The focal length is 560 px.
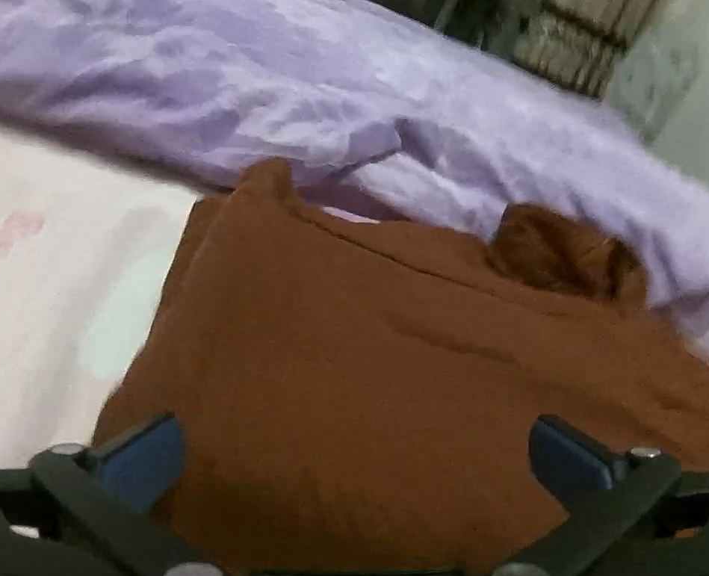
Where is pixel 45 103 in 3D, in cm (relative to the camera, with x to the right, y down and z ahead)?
(-23.1, -13.6, 34.9)

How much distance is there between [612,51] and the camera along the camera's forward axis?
2174mm

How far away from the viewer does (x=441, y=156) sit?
477mm

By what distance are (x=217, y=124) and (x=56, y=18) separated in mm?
179

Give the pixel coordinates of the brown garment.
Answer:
[422,379]

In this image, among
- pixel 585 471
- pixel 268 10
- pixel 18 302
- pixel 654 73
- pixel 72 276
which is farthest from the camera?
pixel 654 73

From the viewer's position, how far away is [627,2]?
2.044 meters

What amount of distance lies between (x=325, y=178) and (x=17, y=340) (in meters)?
0.266

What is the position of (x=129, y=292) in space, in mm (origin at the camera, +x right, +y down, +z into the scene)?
(-121, 3, 281)

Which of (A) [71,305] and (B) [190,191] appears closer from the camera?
(A) [71,305]

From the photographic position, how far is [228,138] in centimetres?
39.5

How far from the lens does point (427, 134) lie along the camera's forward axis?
0.473m

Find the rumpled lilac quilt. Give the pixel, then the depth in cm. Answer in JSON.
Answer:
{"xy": [168, 43], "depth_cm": 41.4}

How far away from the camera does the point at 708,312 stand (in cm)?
52.1

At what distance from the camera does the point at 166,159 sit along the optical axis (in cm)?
37.7

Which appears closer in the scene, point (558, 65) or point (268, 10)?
point (268, 10)

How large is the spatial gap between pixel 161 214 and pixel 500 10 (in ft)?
10.235

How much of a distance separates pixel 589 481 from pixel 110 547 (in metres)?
0.088

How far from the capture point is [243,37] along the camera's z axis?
54.8cm
